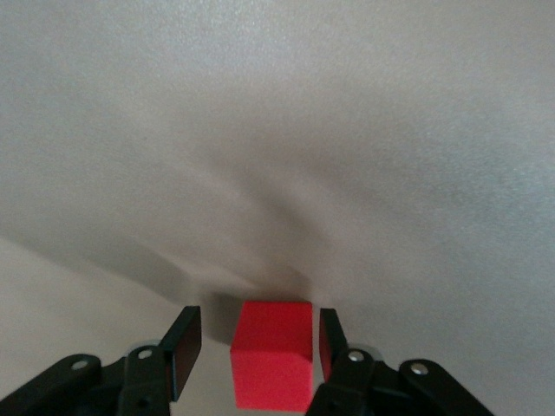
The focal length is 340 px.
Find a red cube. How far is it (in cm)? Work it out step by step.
Position in the image: (273, 354)
Edge pixels: (231, 356), (312, 356)
Size in the image = 312 − 231 = 81 px
Physical size ≈ 3.3 cm
Distance = focal length × physical size / size in the image = 340 × 3.3 / 81 = 13.9 cm
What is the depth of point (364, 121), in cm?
13.1
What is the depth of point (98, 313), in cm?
17.7
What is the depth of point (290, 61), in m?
0.126
